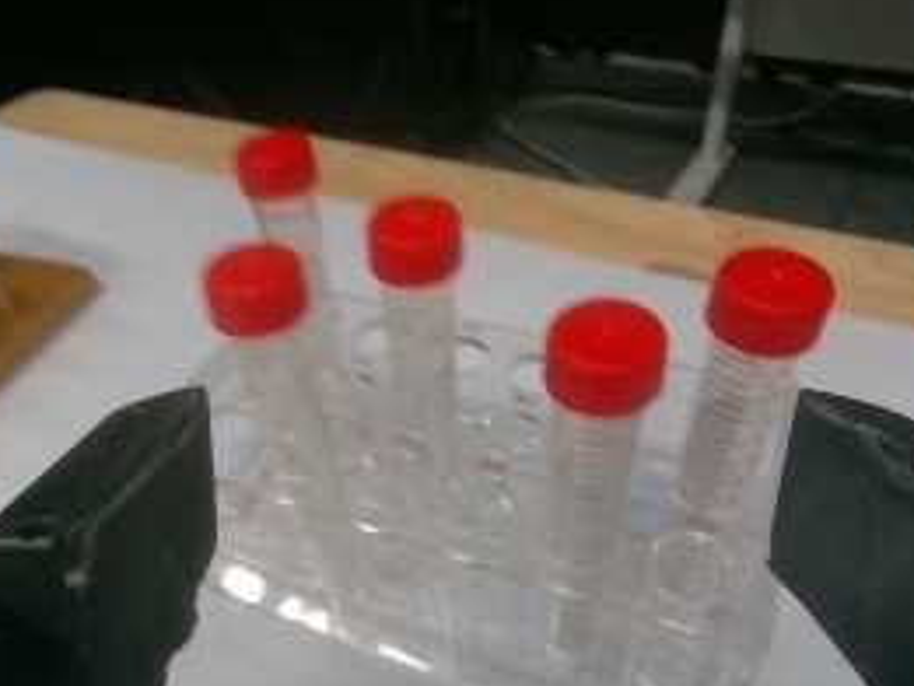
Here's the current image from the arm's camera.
Looking at the smooth red plastic cap at (253, 278) and the red screw cap at (274, 155), what sits nearer the lens is the smooth red plastic cap.
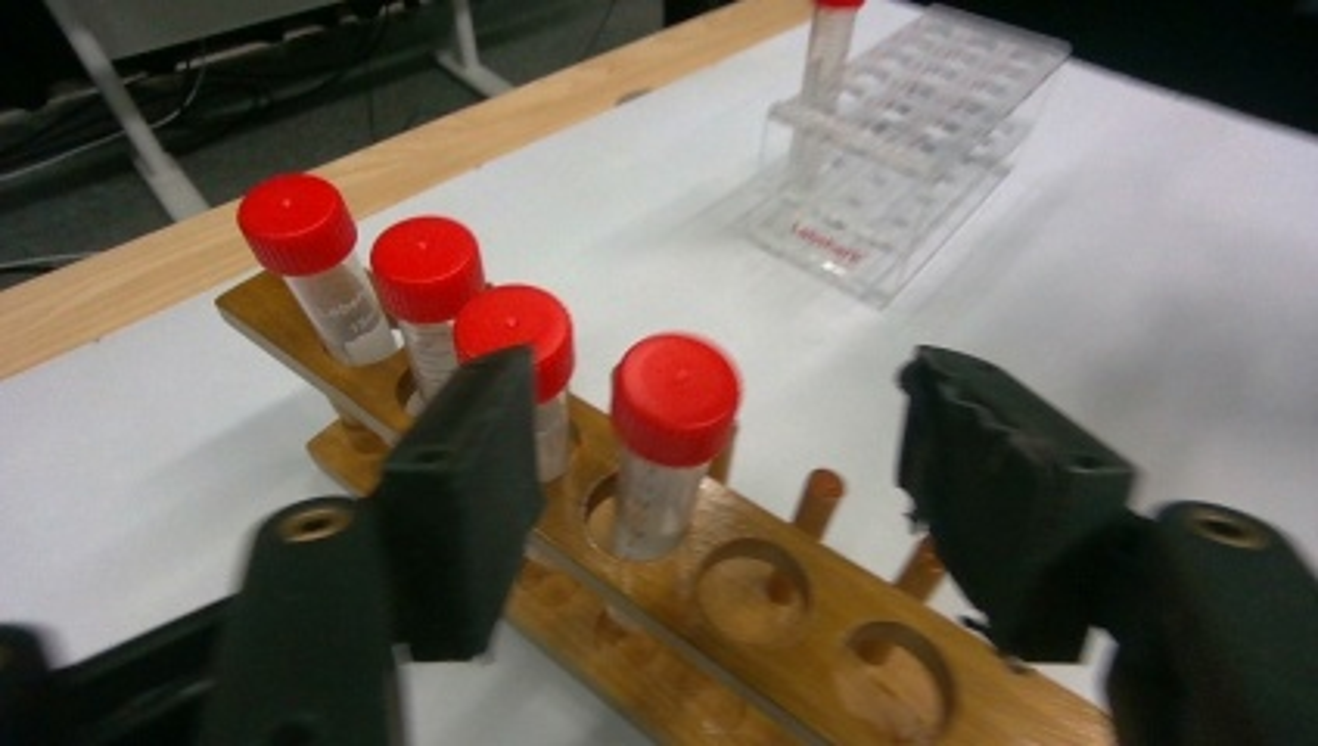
Looking at the wooden rack at (756, 660) and the red cap at (676, 377), what sits nearer the lens is the red cap.
